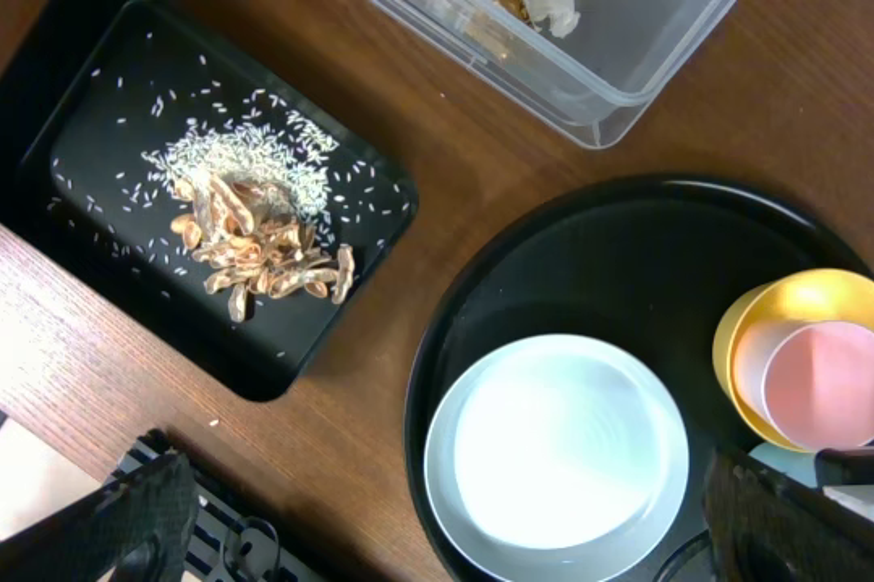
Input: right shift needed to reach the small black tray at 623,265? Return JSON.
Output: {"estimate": true}
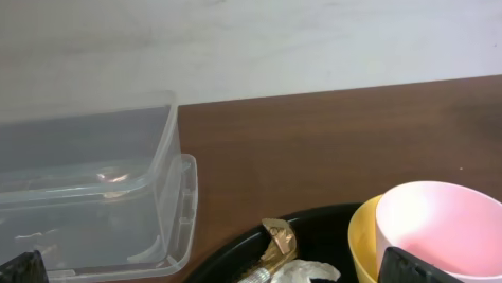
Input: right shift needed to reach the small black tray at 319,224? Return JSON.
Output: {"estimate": true}
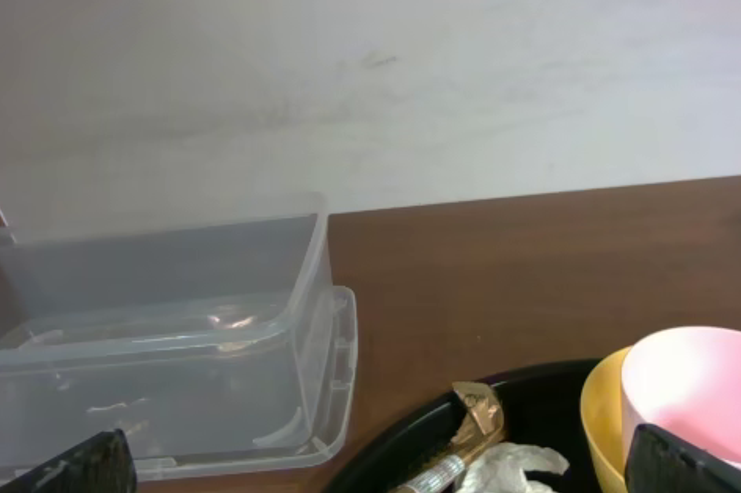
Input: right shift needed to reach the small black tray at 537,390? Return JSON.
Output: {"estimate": true}
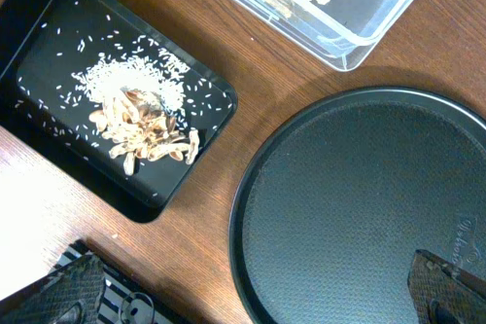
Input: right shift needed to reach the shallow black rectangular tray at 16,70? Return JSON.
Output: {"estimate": false}
